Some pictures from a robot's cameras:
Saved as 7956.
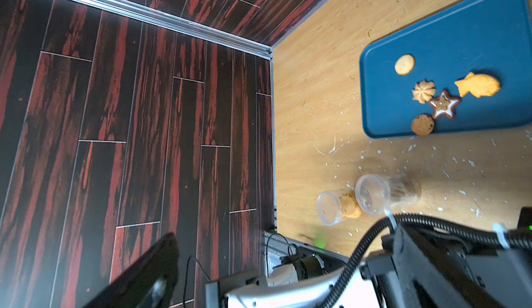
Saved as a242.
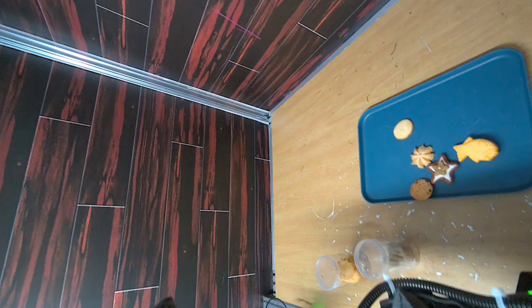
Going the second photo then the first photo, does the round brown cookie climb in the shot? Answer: yes
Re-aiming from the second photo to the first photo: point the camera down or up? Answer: down
